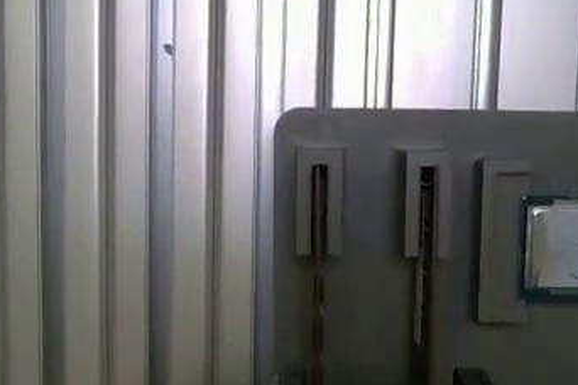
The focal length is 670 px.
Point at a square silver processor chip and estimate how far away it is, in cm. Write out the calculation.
Pixel: (570, 252)
Edges: (569, 293), (572, 200)
Apparent span = sqrt((572 - 569)**2 + (293 - 200)**2) = 93 px
True span ~ 3.3 cm
Distance = focal length * true span / apparent span = 670 * 3.3 / 93 = 23.8 cm
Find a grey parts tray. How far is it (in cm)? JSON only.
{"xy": [377, 188], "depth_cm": 24.0}
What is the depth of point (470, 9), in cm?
24.3
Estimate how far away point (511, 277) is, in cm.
23.5
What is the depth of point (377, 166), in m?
0.239
